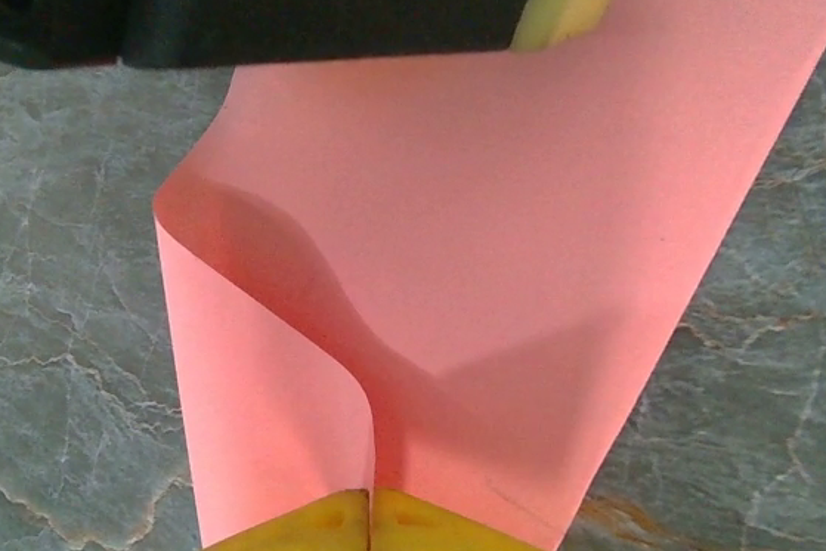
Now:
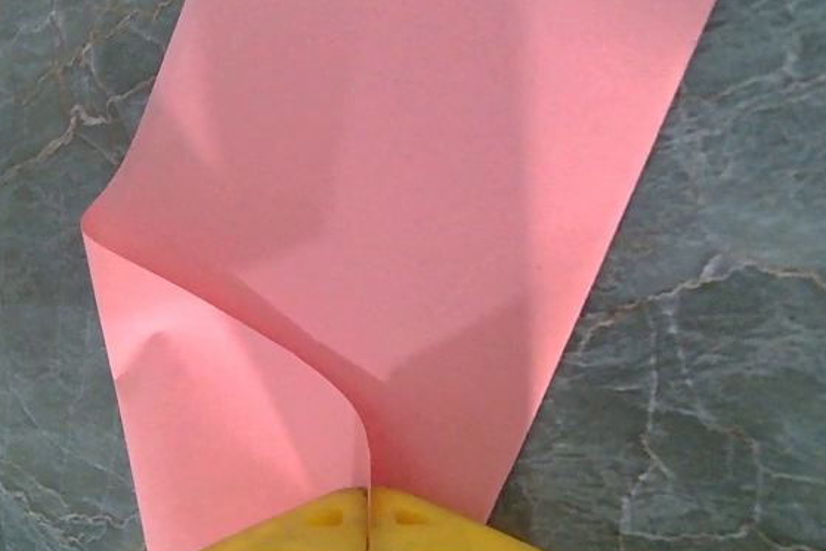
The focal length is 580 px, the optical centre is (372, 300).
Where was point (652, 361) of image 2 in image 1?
[816, 372]
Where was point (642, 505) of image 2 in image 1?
[773, 503]
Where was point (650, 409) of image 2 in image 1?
[803, 417]
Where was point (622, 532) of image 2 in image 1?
[747, 523]
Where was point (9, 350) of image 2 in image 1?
[106, 226]
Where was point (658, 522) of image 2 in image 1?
[785, 520]
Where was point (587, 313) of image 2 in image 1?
[758, 315]
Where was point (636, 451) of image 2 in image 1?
[778, 452]
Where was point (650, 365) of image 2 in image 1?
[813, 376]
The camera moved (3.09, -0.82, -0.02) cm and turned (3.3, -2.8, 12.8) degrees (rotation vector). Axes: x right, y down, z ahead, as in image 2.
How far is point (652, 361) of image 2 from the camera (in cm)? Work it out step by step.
In image 1: (816, 372)
Lens distortion: small
Corrected for the turn = (816, 372) rotated by (-3.3, 2.8, -12.8) degrees = (874, 301)
Disparity in x = 874 − 652 = 222 px
Pixels from centre = 874 − 372 = 502 px
Depth = (focal length × move right − pixels from centre × move ahead) ÷ disparity = (580 × 3.09 − 502 × (-0.02)) ÷ 222 = (1792.2 − (-10.04)) ÷ 222 = 1802.24 ÷ 222 = 8.1 cm
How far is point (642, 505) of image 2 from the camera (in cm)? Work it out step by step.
In image 1: (773, 503)
Lens distortion: small
Corrected for the turn = (773, 503) rotated by (-3.3, 2.8, -12.8) degrees = (866, 446)
Disparity in x = 866 − 642 = 224 px
Pixels from centre = 866 − 372 = 494 px
Depth = (focal length × move right − pixels from centre × move ahead) ÷ disparity = (580 × 3.09 − 494 × (-0.02)) ÷ 224 = (1792.2 − (-9.88)) ÷ 224 = 1802.08 ÷ 224 = 8.0 cm
